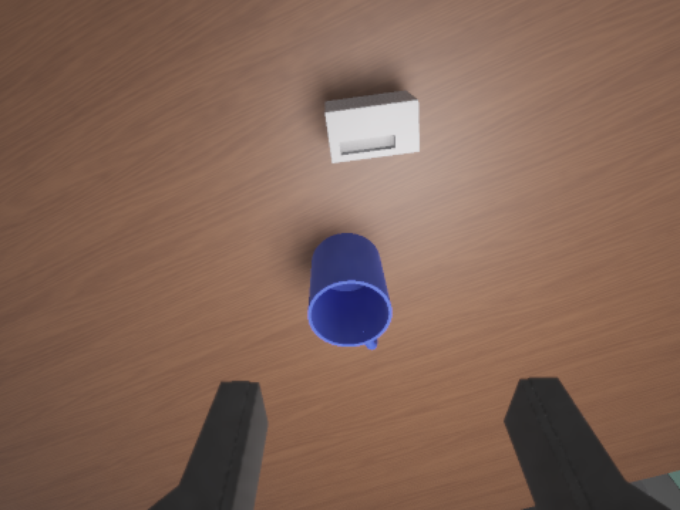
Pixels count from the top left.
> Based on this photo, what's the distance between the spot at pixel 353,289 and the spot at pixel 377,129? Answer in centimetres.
20.3
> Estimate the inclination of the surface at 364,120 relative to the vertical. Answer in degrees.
90
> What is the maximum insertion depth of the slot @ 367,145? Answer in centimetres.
0.9
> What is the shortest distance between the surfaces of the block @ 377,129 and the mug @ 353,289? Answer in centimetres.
9.6
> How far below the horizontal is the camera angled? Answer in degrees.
60
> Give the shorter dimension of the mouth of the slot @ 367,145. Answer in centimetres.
1.1
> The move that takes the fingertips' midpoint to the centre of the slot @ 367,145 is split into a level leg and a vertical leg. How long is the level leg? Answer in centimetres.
1.7
